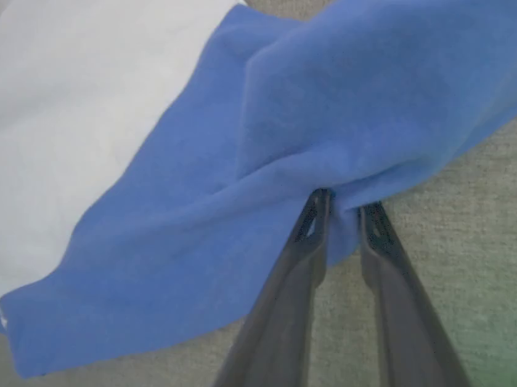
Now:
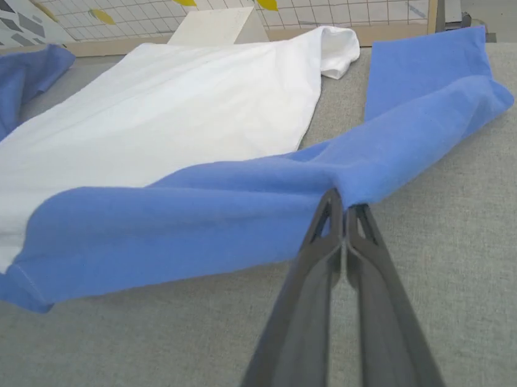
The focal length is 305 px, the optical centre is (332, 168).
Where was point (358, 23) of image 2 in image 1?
out of view
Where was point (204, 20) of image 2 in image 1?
out of view
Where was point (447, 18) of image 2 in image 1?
out of view
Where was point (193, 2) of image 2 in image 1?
out of view
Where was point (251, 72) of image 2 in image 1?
out of view
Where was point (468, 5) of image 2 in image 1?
out of view
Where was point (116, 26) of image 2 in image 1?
out of view
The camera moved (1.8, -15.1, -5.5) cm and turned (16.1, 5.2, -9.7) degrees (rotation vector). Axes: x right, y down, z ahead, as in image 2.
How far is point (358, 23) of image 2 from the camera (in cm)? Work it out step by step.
In image 1: out of view, so can't triangulate
Depth ≈ 79.5 cm
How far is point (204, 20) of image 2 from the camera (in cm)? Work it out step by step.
In image 1: out of view, so can't triangulate
Depth ≈ 84.9 cm
